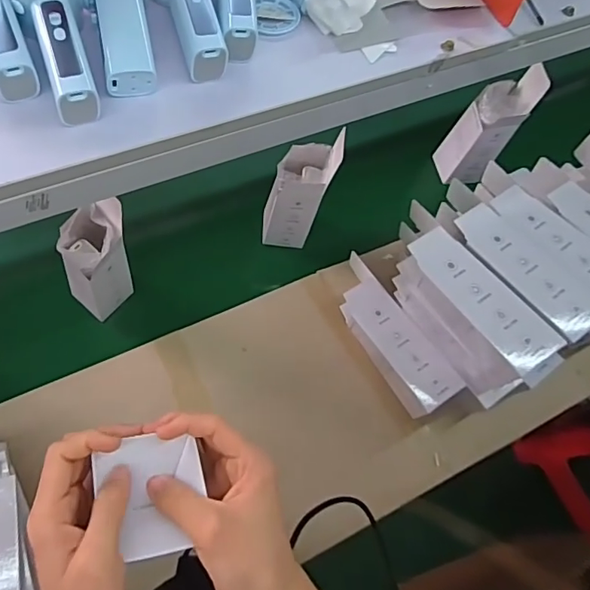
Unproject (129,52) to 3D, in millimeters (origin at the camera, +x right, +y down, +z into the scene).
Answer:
(-131, -193, 356)

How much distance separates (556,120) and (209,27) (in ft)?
3.596

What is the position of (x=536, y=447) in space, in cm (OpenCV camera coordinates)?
(60.9, 37.5, 152.8)

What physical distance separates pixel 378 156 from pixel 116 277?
1.931 feet

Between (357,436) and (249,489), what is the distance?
0.473 meters

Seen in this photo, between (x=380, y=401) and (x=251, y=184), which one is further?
(x=251, y=184)

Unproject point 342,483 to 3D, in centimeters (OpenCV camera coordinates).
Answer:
(5.8, 25.9, 79.2)

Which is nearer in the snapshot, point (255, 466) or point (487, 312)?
point (255, 466)

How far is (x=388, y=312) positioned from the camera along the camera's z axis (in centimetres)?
79.4

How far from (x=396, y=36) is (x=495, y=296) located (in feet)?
1.139

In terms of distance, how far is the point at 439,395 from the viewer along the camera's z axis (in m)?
0.756

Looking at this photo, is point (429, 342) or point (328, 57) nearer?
point (328, 57)

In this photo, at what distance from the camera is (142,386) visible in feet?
2.438

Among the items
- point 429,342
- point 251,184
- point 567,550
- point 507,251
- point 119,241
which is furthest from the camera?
point 567,550

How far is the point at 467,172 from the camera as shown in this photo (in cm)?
95.0

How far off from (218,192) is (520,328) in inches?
24.42

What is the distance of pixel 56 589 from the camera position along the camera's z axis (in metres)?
0.306

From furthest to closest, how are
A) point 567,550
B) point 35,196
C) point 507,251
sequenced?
point 567,550 > point 507,251 > point 35,196

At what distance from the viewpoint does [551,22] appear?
1.667ft

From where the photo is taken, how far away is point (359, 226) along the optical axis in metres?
1.064

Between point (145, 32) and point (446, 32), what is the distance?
0.289 meters

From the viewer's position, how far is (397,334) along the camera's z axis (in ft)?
2.567

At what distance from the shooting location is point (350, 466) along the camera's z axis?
0.797 meters
